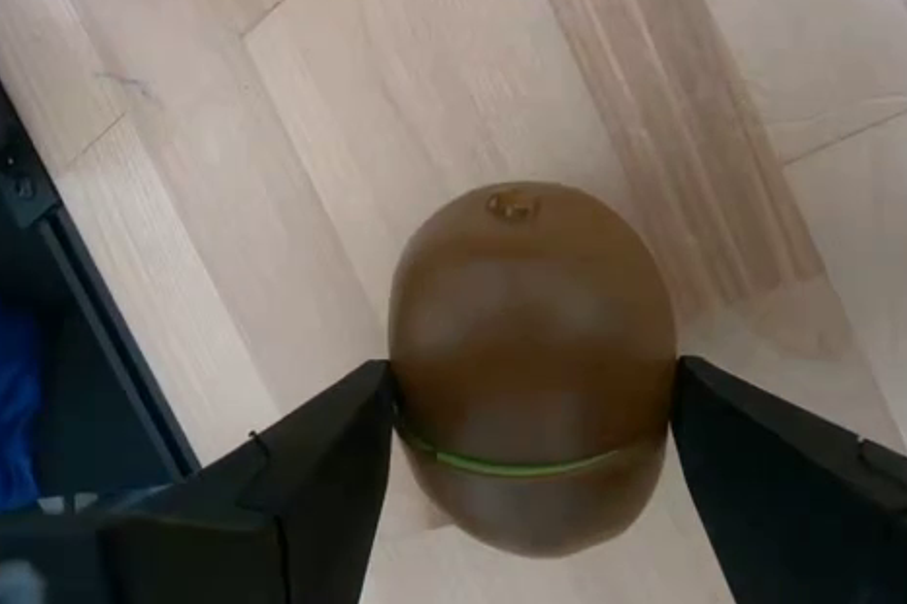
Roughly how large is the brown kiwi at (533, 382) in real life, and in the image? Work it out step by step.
Real size ≈ 6.3 cm
Edges: (533, 181), (533, 554)
Size in pixels = 554 − 181 = 373 px
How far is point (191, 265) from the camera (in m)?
0.169
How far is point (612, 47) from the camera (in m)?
0.113
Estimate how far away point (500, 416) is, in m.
0.097
